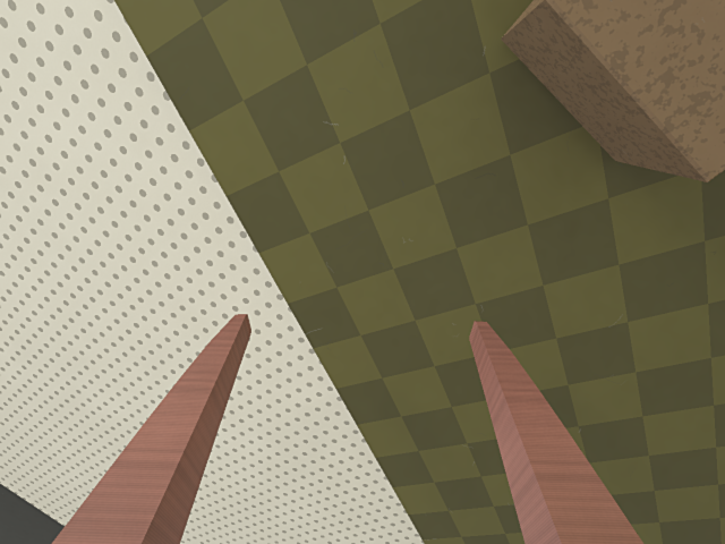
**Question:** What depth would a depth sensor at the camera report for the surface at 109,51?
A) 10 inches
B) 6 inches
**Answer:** B

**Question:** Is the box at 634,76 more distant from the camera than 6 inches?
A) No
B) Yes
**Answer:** A

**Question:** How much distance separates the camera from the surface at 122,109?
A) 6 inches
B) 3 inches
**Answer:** A

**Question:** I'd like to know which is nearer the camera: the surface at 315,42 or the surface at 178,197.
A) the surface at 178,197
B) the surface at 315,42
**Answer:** B

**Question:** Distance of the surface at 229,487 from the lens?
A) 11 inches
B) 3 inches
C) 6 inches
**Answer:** A

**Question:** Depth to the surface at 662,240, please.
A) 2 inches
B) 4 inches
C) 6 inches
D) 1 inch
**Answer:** C

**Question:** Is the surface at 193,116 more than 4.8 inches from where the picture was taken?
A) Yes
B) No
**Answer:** A

